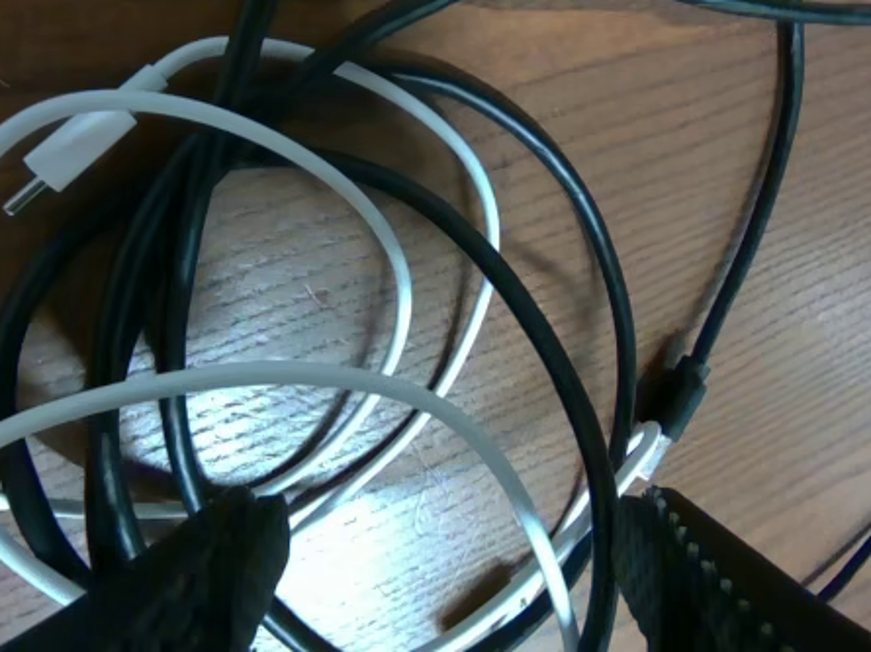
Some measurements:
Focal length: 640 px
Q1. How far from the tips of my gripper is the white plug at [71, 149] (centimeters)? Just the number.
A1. 8.1

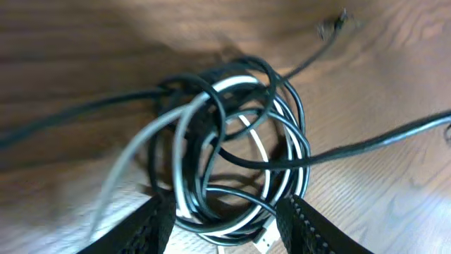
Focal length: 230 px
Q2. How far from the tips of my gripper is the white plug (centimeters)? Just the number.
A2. 8.7

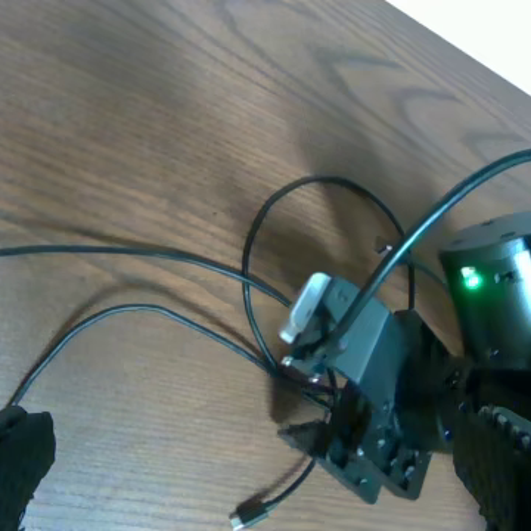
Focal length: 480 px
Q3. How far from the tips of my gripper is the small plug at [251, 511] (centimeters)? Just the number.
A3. 30.0

